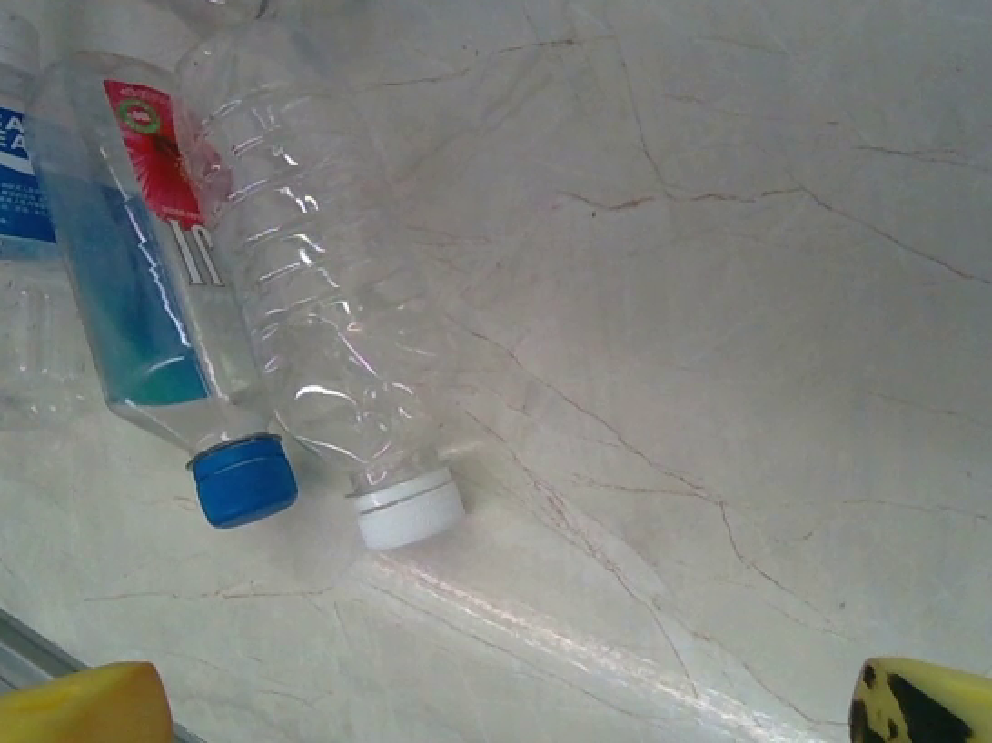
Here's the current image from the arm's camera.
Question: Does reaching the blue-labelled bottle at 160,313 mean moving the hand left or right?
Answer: left

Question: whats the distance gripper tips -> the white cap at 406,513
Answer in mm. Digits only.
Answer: 117

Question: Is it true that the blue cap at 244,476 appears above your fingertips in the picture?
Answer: yes

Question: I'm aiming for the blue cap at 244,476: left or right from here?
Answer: left

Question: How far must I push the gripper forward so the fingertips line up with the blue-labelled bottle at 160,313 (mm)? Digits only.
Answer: 145

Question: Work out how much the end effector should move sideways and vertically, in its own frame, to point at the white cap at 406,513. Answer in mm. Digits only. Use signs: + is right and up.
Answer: -28, -40

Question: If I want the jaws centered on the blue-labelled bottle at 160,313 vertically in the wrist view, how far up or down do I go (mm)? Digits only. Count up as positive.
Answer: +8

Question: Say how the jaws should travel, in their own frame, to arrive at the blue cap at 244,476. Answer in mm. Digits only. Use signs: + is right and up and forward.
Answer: -81, -40, +126

